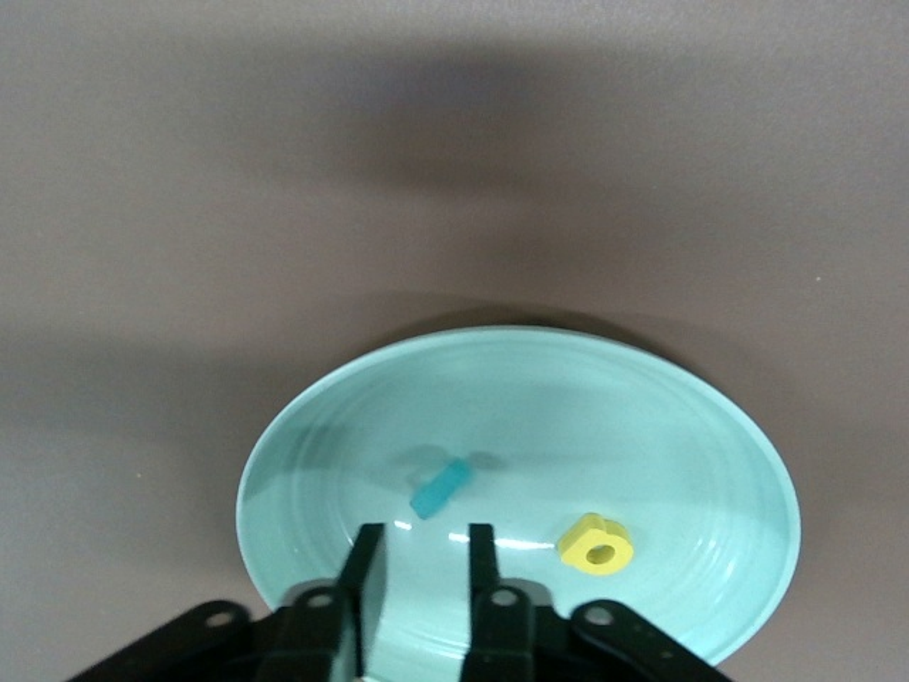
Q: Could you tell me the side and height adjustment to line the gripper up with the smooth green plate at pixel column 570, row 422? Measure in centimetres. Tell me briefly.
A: 4.9 centimeters right and 3.4 centimeters up should do it.
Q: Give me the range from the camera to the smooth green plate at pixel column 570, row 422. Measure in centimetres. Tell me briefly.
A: The depth is 19.0 centimeters.
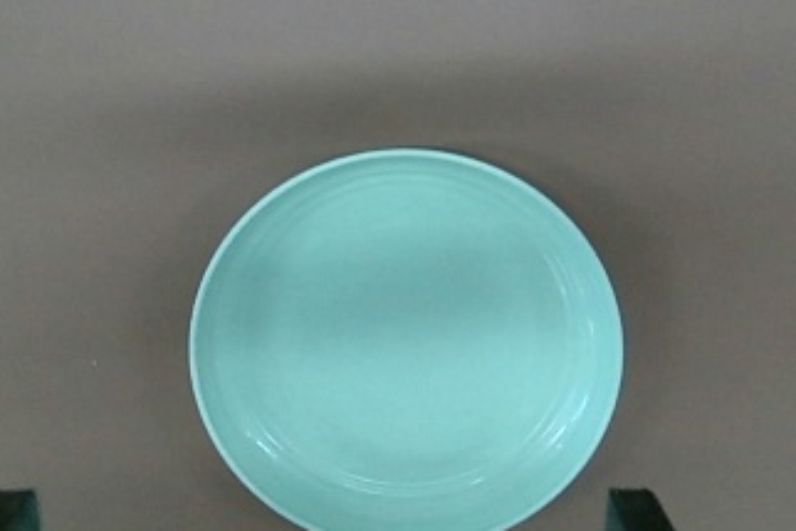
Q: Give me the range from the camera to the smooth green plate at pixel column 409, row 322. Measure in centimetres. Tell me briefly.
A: The depth is 45.5 centimeters.
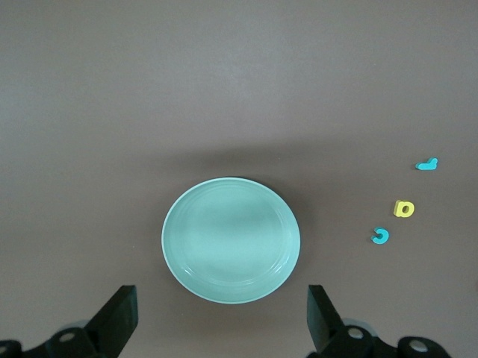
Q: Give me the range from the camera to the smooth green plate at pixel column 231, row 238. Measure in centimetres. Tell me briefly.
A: The depth is 43.3 centimeters.
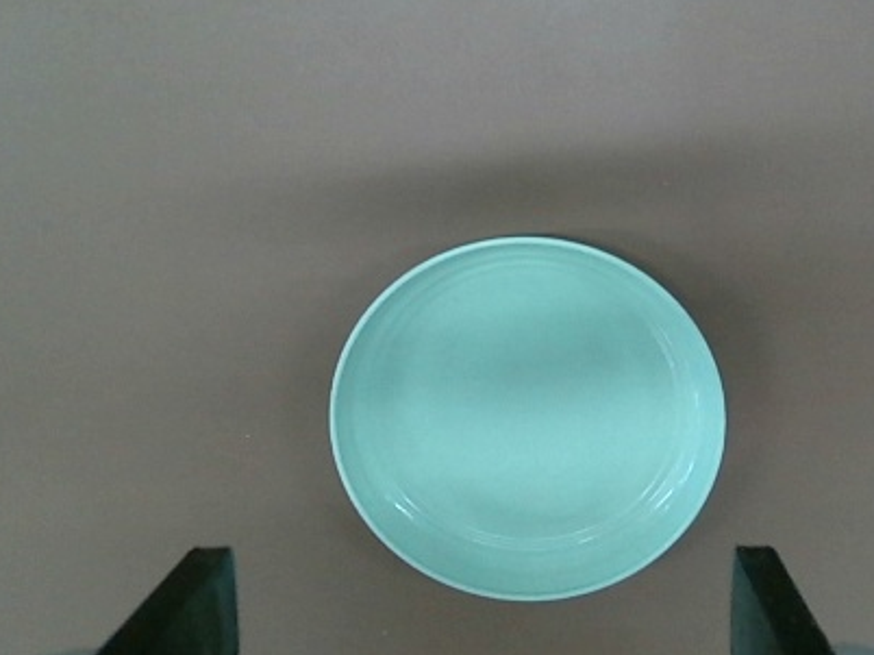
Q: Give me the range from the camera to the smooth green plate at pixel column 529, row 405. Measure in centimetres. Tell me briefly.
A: The depth is 44.0 centimeters.
